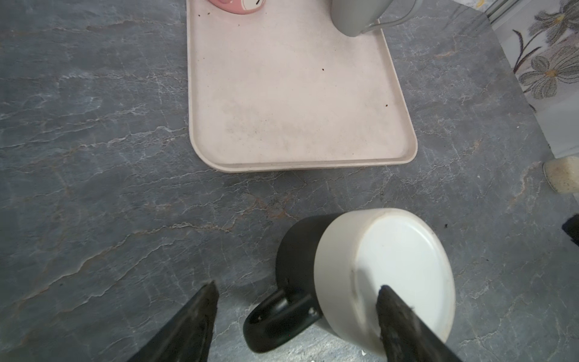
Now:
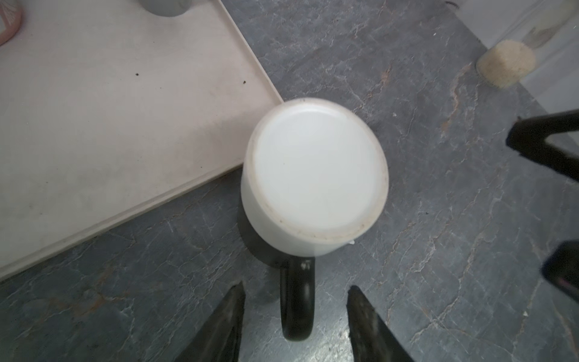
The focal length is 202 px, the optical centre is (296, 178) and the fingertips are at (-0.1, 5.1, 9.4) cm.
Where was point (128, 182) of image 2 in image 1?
[309, 143]
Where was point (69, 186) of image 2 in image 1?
[277, 129]
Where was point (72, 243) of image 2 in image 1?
[275, 169]
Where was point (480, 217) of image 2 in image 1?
[523, 282]
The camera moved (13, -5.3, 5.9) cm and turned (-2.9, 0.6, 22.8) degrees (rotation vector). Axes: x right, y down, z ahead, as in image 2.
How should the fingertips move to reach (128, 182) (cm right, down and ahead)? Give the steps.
Match in image 1: (309, 143)
Lens distortion: small
Corrected for the turn = (309, 143) rotated by (2.9, -0.6, -22.8) degrees = (290, 131)
Shift in x = 290 − 128 = 162 px
Pixels from centre = 290 − 296 = -6 px
Depth = (focal length × move right − pixels from centre × move ahead) ÷ shift = (202 × 13 − (-6) × 5.9) ÷ 162 = (2626 − (-35.4)) ÷ 162 = 2661.4 ÷ 162 = 16.4 cm
Right of the camera = (x − centre x) × depth ÷ focal length = (128 − 296) × 16.4 ÷ 202 = -13.6 cm
Down from the camera = (y − centre y) × depth ÷ focal length = (182 − 178) × 16.4 ÷ 202 = 0.3 cm
From the fingertips = (right, down, depth) − fingertips = (-13.6, 0.3, 16.4) − (-0.1, 5.1, 9.4) = (-13.5, -4.8, 7.0) cm
Is that point where the fingertips would close? no
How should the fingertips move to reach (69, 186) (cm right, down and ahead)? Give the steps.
Match in image 1: (277, 129)
Lens distortion: small
Corrected for the turn = (277, 129) rotated by (2.9, -0.6, -22.8) degrees = (255, 130)
Shift in x = 255 − 69 = 186 px
Pixels from centre = 255 − 296 = -41 px
Depth = (focal length × move right − pixels from centre × move ahead) ÷ shift = (202 × 13 − (-41) × 5.9) ÷ 186 = (2626 − (-241.9)) ÷ 186 = 2867.9 ÷ 186 = 15.4 cm
Right of the camera = (x − centre x) × depth ÷ focal length = (69 − 296) × 15.4 ÷ 202 = -17.3 cm
Down from the camera = (y − centre y) × depth ÷ focal length = (186 − 178) × 15.4 ÷ 202 = 0.6 cm
From the fingertips = (right, down, depth) − fingertips = (-17.3, 0.6, 15.4) − (-0.1, 5.1, 9.4) = (-17.2, -4.5, 6.0) cm
Is that point where the fingertips would close? no
